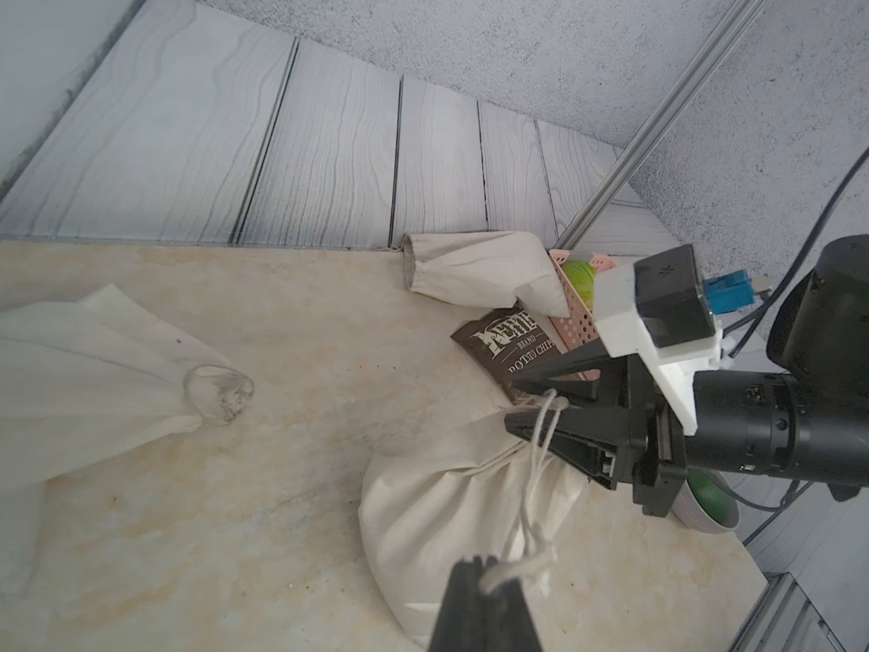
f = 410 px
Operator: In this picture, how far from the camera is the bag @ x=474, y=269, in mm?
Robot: Roughly 640 millimetres.
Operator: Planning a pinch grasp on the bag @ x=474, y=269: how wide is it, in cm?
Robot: Roughly 12.3 centimetres.
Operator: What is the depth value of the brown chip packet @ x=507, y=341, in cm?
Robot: Roughly 62.8 centimetres.
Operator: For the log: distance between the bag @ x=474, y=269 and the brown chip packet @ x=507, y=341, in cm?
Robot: Roughly 11.6 centimetres.
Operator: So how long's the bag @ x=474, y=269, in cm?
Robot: Roughly 26.5 centimetres.
